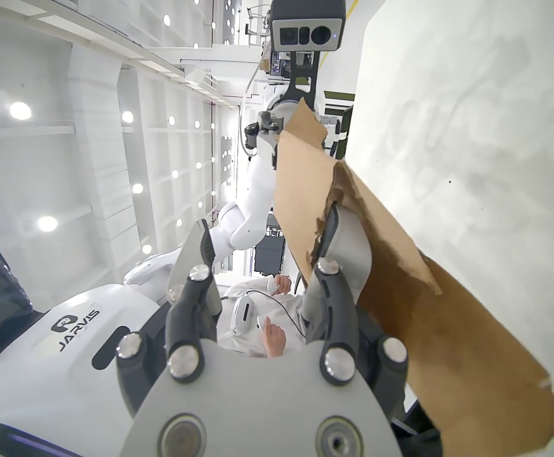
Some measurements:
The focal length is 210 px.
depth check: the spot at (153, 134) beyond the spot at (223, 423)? Yes
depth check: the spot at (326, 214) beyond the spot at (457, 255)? No
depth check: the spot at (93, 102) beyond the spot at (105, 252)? No
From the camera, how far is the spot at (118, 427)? Somewhere near 22.9 cm.
